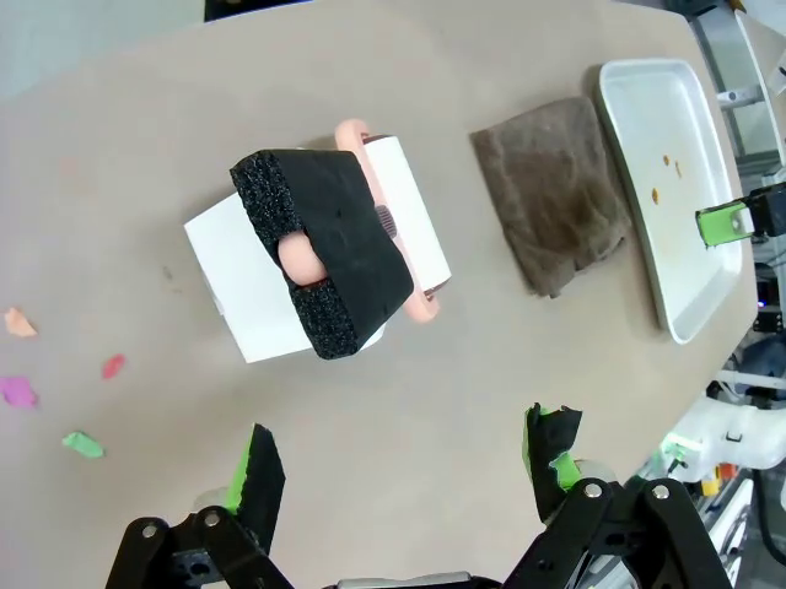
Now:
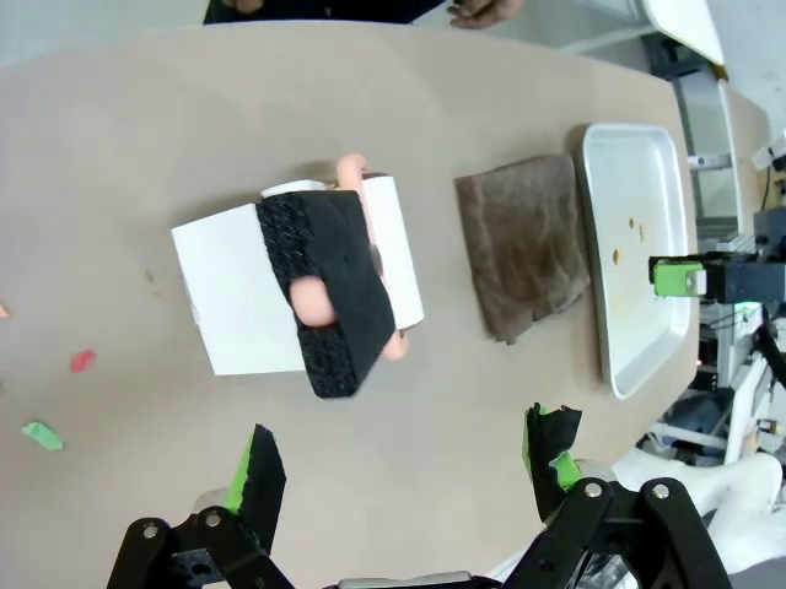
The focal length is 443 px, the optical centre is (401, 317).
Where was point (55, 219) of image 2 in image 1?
[70, 233]
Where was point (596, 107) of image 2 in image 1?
[609, 46]
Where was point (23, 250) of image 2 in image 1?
[43, 268]
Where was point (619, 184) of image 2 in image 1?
[647, 121]
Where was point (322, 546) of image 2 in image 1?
[379, 528]
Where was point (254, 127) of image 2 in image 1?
[252, 113]
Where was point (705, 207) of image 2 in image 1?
[745, 145]
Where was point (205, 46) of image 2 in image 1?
[197, 44]
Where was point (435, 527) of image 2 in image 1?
[498, 498]
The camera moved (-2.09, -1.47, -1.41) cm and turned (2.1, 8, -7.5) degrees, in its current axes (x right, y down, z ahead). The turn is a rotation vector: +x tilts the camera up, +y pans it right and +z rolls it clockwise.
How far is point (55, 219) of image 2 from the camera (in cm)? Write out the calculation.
Match in image 1: (70, 233)
Lens distortion: too large to triangulate
Depth ≈ 21.6 cm
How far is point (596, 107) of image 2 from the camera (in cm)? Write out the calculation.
Match in image 1: (609, 46)
Lens distortion: too large to triangulate
Depth ≈ 51.4 cm
